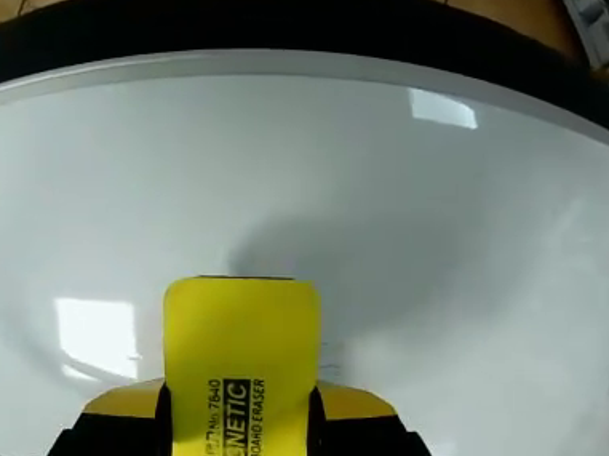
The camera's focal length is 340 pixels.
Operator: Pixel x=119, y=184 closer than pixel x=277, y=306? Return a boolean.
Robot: false
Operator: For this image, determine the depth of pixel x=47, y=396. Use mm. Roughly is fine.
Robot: about 132 mm
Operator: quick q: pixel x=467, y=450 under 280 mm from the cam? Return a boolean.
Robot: true
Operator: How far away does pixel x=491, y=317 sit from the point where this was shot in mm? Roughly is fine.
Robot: about 178 mm
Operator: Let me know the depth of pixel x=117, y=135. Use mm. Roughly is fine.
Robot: about 148 mm
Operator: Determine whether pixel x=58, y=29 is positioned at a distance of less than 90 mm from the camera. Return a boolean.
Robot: false
